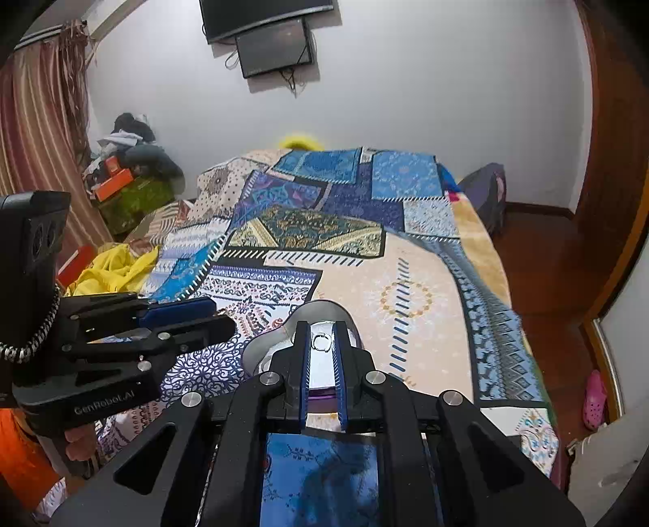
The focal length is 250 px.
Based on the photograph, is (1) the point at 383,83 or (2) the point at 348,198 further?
(1) the point at 383,83

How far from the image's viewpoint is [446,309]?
8.69 inches

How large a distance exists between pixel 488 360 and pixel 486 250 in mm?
357

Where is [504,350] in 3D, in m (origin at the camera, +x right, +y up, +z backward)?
(0.174, -0.076, -0.174)

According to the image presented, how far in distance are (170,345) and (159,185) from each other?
184.3 centimetres

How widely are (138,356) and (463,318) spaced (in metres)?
0.256

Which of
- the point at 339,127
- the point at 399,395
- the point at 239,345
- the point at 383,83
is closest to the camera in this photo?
the point at 399,395

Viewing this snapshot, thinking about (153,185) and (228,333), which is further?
(153,185)

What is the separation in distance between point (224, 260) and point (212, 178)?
436 millimetres

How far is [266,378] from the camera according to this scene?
0.252ft

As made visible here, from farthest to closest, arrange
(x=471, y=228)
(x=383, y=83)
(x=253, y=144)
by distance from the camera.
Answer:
(x=253, y=144), (x=383, y=83), (x=471, y=228)

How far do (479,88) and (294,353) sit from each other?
5.237ft

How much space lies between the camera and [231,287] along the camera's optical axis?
0.325 meters

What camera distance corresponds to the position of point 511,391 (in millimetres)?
139

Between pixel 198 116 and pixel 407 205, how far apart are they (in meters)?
1.467

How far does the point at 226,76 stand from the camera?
1090 millimetres

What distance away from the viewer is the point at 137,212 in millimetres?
1115

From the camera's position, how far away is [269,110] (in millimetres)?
1229

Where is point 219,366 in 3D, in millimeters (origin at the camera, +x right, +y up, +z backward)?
(-97, -99, -226)

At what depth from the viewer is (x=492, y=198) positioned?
1040mm

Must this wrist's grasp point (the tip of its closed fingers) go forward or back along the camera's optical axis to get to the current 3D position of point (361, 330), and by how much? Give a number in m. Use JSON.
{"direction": "forward", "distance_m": 0.098}

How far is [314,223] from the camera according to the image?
1.267ft

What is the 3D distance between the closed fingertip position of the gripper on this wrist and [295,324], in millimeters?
96

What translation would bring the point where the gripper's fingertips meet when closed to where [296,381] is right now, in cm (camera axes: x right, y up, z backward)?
(-0.8, -0.2, 5.1)

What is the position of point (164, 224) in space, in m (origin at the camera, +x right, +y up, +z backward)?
(-0.699, 0.202, -0.993)

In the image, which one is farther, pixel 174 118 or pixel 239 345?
pixel 174 118

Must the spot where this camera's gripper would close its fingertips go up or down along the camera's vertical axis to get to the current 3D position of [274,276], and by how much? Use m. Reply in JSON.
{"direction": "up", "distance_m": 0.025}
